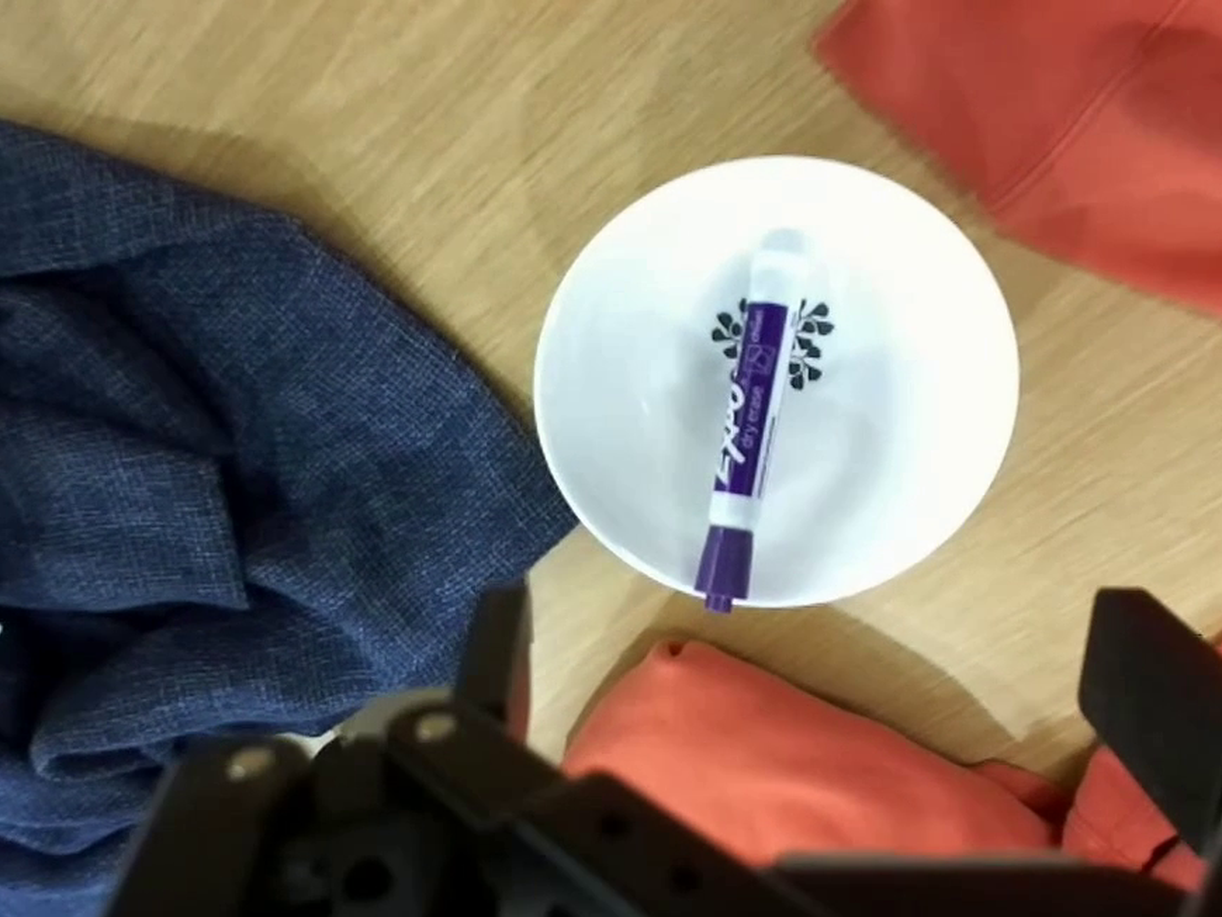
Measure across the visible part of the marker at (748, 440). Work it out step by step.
Physical size ~ 12.8 cm
Opposite edges: (719, 610), (786, 230)
Size in pixels = sqrt((786 - 719)**2 + (610 - 230)**2) = 386 px
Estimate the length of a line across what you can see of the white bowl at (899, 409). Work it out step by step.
Physical size ~ 14.6 cm
Opposite edges: (535, 381), (1017, 381)
Size in pixels = 1017 - 535 = 482 px
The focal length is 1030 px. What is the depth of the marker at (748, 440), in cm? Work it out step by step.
Depth = focal length * physical size / size in pixels = 1030 * 12.8 / 386 = 34.2 cm
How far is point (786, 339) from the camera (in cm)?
34.2
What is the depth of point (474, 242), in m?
0.367
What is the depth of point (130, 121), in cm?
36.5
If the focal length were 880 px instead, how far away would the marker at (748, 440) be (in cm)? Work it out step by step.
Depth = focal length * physical size / size in pixels = 880 * 12.8 / 386 = 29.2 cm
